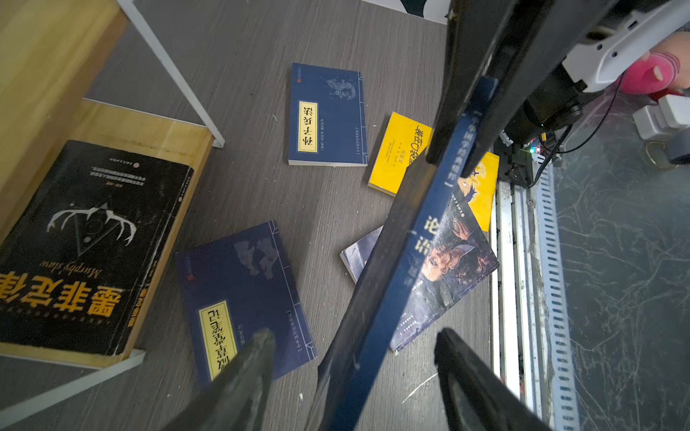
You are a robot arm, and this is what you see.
Q: Estimate where the yellow title label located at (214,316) is relative to the camera in 3D, returning x, y, z in metres with axes x right, y down, z forward.
A: (-0.174, 0.129, 0.300)
